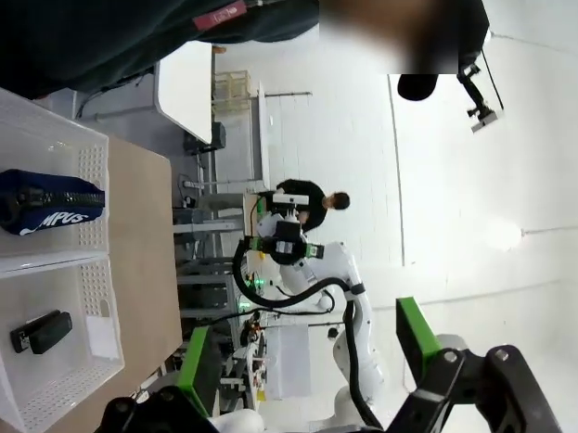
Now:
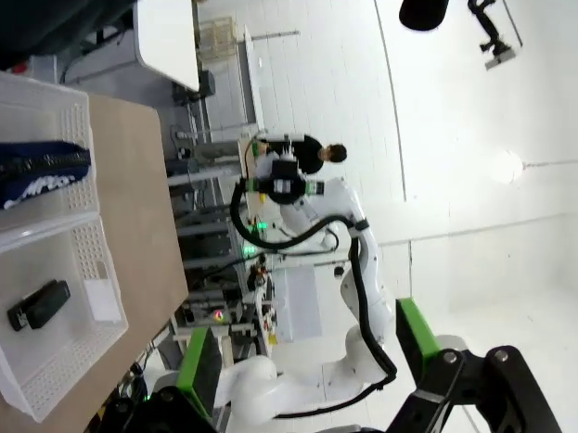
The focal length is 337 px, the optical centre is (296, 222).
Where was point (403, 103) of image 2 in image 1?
[407, 169]
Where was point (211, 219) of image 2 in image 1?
[209, 270]
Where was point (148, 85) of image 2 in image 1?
[160, 131]
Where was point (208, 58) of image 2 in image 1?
[221, 111]
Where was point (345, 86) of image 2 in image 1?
[352, 150]
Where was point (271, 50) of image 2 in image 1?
[283, 109]
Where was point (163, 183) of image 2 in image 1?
[169, 230]
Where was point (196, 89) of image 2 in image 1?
[208, 141]
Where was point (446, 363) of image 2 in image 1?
on the gripper
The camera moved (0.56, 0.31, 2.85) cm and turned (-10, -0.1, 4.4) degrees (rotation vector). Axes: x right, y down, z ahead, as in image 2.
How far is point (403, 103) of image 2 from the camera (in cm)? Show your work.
Match in image 1: (407, 169)
Lens distortion: too large to triangulate
Depth by eye ≈ 335.5 cm
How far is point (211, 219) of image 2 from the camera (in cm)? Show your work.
Match in image 1: (209, 270)
Lens distortion: small
With the camera's turn undone = (209, 270) rotated by (10, 0.1, -4.4) degrees = (212, 217)
Disparity in y = 217 - 219 = -2 px, too small to triangulate
Depth by eye ≈ 262.3 cm
